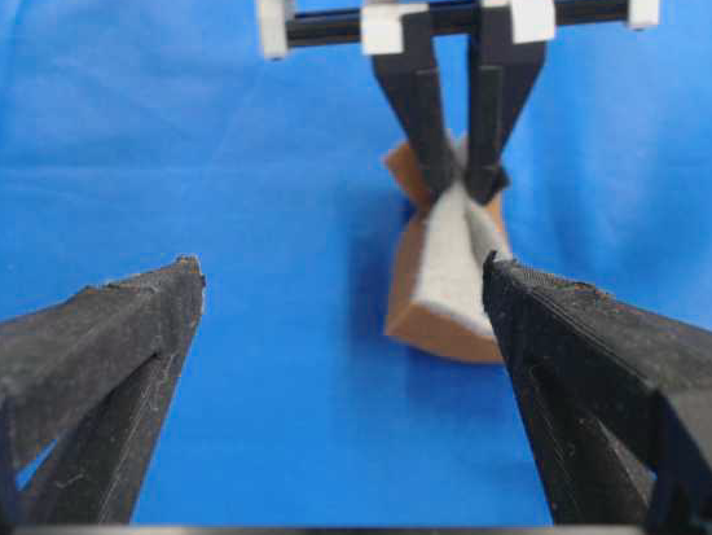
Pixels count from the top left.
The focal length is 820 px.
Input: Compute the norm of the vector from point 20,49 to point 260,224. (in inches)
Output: 7.2 in.
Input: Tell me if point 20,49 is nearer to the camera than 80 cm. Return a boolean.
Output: True
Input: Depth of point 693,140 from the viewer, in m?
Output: 0.396 m.
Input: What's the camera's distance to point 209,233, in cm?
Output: 38.0 cm.
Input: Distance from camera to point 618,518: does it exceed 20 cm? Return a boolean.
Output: False
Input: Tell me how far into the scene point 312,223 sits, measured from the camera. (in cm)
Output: 38.1 cm.
